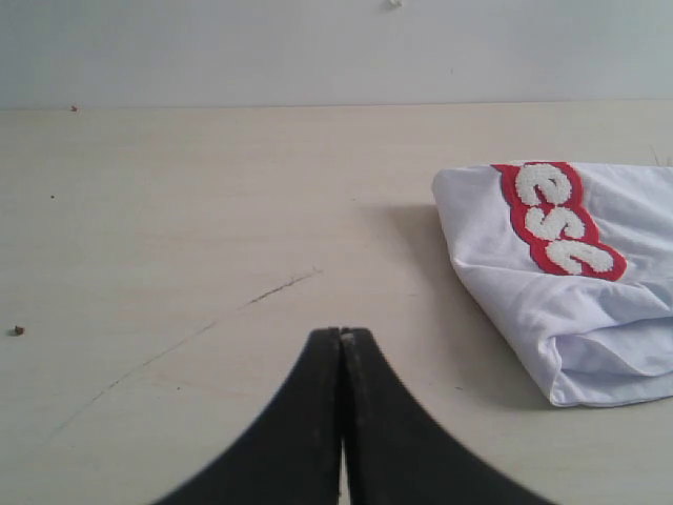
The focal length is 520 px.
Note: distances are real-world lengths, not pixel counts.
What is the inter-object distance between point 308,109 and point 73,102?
0.28 meters

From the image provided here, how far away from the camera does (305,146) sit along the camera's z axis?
22.78 inches

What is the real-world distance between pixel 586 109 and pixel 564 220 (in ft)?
1.09

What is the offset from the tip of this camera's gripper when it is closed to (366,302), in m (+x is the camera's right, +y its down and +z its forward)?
(0.021, 0.022, 0.257)

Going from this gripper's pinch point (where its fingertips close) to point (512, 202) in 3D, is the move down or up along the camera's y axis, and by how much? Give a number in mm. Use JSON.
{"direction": "up", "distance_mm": 53}

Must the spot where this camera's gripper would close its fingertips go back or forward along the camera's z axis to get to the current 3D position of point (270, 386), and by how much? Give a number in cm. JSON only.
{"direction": "forward", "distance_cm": 19.7}

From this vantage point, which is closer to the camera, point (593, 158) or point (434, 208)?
point (434, 208)

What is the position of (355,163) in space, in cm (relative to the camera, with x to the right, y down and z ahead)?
(2.2, -6.9, 54.7)

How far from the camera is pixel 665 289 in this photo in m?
0.35

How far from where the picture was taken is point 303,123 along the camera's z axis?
627mm

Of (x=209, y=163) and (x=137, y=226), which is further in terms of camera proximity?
(x=209, y=163)

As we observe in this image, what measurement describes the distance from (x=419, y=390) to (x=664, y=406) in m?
0.14

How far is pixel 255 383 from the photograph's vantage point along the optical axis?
31.9 cm

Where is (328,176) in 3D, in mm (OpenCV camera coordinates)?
(-6, -54, 526)

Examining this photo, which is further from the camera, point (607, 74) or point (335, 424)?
point (607, 74)

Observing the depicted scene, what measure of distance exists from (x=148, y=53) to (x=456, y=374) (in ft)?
1.64

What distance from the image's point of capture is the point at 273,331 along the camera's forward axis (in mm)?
353

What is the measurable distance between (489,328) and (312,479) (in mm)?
317

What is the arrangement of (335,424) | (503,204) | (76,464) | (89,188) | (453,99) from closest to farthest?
(335,424)
(76,464)
(503,204)
(89,188)
(453,99)

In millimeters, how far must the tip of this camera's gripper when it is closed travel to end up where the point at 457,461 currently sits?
54

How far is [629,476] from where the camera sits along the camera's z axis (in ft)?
0.90

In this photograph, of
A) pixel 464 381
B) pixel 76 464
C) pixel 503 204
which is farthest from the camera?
pixel 503 204

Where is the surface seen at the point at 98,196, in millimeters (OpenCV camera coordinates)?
(-220, -31, 485)

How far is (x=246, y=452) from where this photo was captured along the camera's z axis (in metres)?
0.07

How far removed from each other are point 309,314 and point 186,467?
0.416 ft

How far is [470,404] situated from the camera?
0.31 metres

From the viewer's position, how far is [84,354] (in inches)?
13.19
